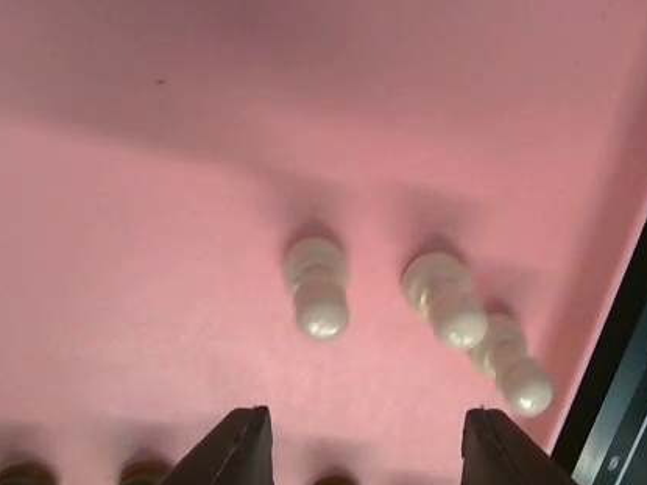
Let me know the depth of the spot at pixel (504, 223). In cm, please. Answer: 14.7 centimetres
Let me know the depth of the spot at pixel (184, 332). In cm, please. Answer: 14.8 centimetres
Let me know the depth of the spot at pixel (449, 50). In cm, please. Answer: 13.1 centimetres
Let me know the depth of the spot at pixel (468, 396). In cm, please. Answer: 16.4 centimetres
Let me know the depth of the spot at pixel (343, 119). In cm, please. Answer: 13.4 centimetres
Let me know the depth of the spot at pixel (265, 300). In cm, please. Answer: 14.7 centimetres
